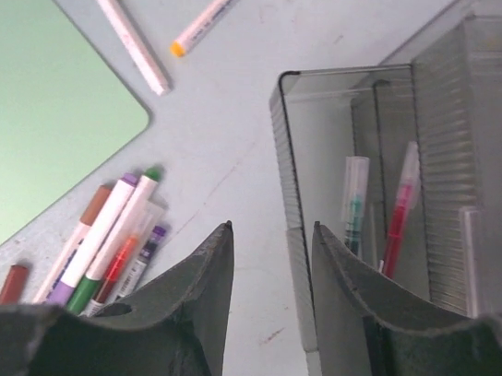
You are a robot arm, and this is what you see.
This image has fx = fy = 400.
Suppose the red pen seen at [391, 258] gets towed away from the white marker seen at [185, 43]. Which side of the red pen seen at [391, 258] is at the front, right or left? right
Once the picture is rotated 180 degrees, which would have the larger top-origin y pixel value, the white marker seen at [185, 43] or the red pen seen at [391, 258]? the white marker
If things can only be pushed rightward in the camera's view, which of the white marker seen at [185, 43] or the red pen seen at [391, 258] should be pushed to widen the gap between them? the red pen
